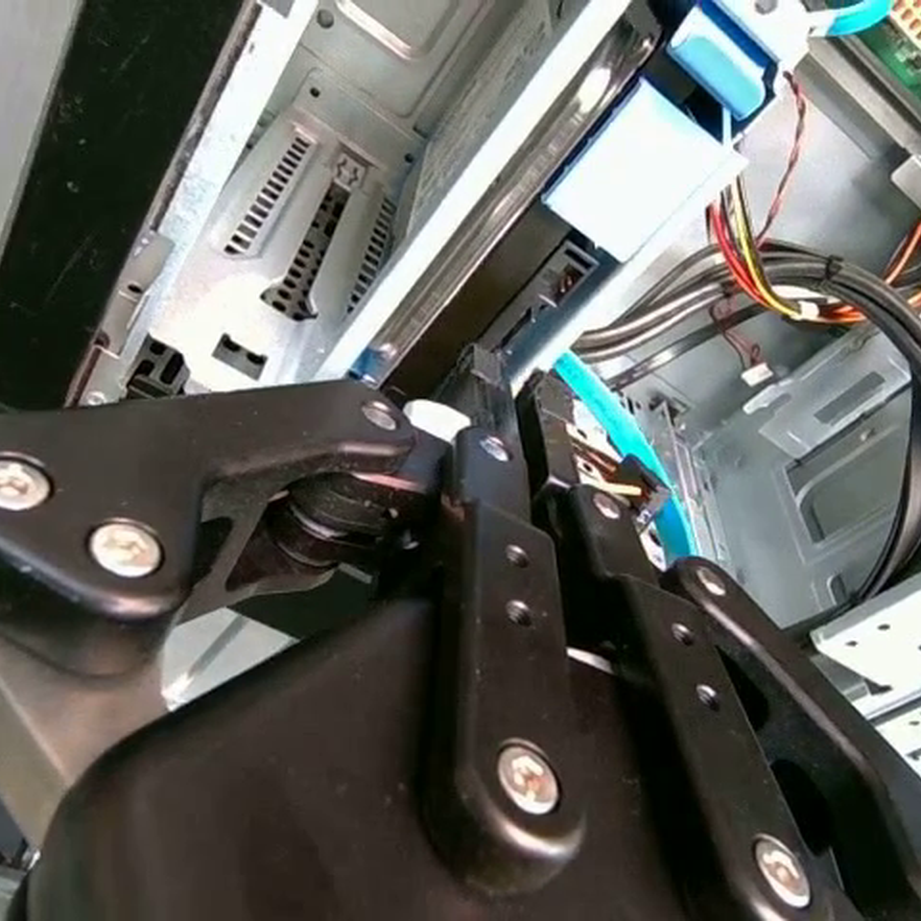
Query: From this photo, how wide is the disk, in centimetres?
Result: About 2.6 centimeters.
Query: Give me the depth of the disk. (Unit: centimetres)
Result: About 13.5 centimeters.
